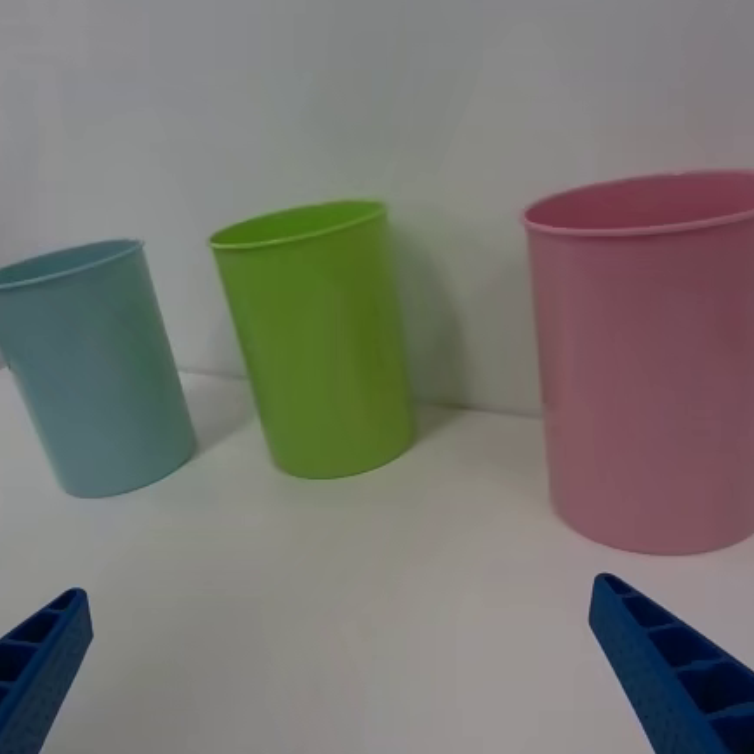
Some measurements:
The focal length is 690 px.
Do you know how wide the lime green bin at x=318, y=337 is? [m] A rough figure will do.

0.14 meters

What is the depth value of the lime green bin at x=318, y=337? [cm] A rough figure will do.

55 centimeters

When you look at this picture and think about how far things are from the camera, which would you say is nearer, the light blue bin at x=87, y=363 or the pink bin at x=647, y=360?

the pink bin

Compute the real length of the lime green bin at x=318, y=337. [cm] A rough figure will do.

25 centimeters

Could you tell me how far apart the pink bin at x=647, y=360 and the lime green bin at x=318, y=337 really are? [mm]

253 millimeters

